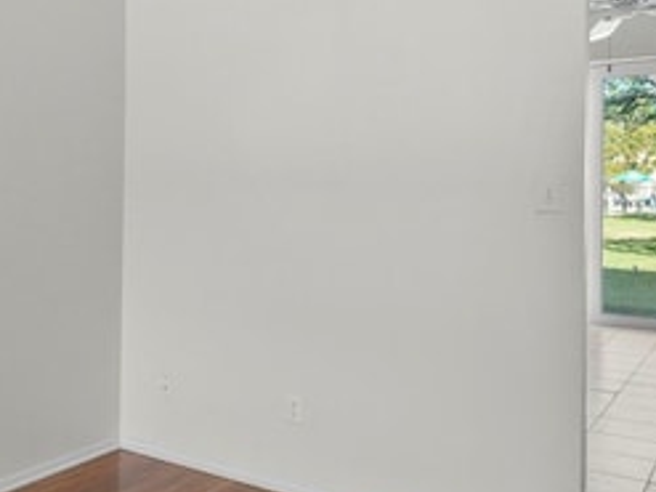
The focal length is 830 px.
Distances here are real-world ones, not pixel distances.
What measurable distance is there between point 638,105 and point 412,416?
5535 mm

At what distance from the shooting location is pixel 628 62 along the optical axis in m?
7.22

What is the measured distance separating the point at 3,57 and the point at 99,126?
26.4 inches

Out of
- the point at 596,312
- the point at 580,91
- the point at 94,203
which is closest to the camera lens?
the point at 580,91

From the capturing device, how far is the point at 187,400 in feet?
12.7

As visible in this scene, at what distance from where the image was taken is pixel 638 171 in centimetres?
817

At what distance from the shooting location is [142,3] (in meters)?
3.86

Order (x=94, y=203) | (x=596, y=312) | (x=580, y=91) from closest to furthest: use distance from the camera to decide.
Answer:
(x=580, y=91) → (x=94, y=203) → (x=596, y=312)

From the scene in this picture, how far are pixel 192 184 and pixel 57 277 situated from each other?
0.75 m

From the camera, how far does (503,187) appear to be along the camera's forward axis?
10.6ft

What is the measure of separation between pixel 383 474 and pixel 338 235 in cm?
95

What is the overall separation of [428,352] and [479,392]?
22 centimetres

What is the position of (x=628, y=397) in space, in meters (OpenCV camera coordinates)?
(1.75, 0.91, 5.78)

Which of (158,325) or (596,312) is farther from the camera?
(596,312)

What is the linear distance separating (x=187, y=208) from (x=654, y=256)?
554cm

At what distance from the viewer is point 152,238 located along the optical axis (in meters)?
3.92

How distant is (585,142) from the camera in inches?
121

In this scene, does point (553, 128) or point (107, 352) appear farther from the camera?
point (107, 352)

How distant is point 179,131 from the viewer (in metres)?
3.82

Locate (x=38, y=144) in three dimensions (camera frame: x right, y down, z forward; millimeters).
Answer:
(-1235, -432, 3403)

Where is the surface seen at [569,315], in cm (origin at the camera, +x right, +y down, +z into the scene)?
(79, 23, 316)

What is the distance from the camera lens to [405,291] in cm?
342

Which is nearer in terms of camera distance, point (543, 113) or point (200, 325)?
point (543, 113)
